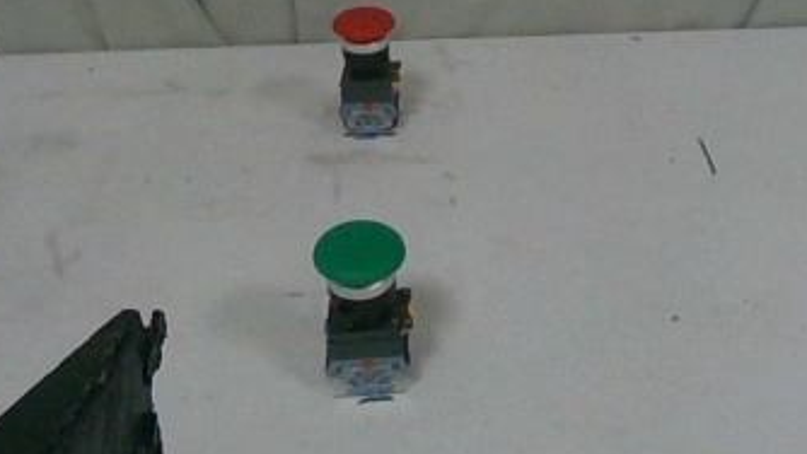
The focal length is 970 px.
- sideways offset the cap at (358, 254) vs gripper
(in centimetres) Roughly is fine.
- 4 cm left
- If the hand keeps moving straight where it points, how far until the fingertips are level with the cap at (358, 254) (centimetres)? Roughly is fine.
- 23 cm
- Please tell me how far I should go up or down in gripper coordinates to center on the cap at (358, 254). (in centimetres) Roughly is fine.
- 18 cm down
